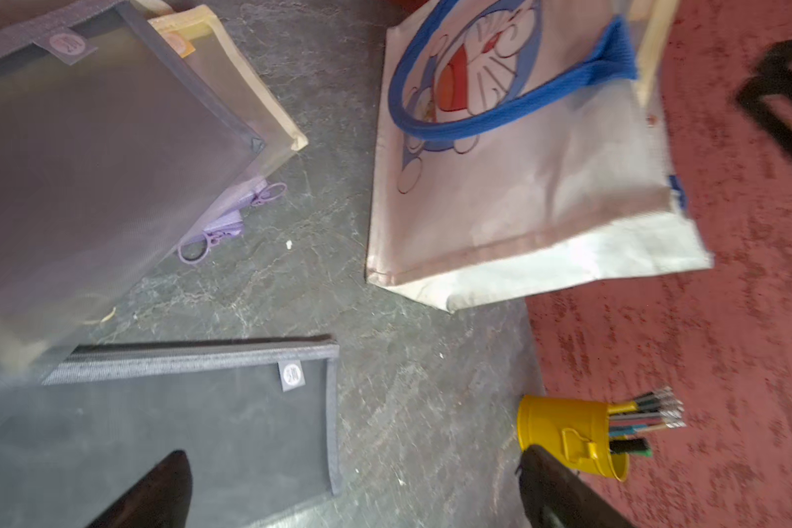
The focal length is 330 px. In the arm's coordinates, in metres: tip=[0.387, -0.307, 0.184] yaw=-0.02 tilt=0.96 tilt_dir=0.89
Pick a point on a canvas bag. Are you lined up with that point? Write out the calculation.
Canvas bag: pixel (523, 194)
Going straight down, the gripper lands at: (185, 405)
Error right in the image: about 0.169 m
Error up in the image: about 0.136 m
Image right, in the arm's axes = (cos(yaw), sin(yaw)) = (cos(-0.02), sin(-0.02)) = (1.000, -0.020)
Image up, in the arm's axes = (-sin(yaw), cos(yaw)) = (0.020, 1.000)
Move = error right * image right + error up * image up = 0.169 * (1.000, -0.020) + 0.136 * (0.020, 1.000) = (0.172, 0.133) m
Goal = tip + move = (0.387, -0.307) + (0.172, 0.133) = (0.559, -0.174) m
Length of the move = sqrt(0.172^2 + 0.133^2) = 0.217 m
Lined up (within 0.02 m)? 0.217 >= 0.02, so no
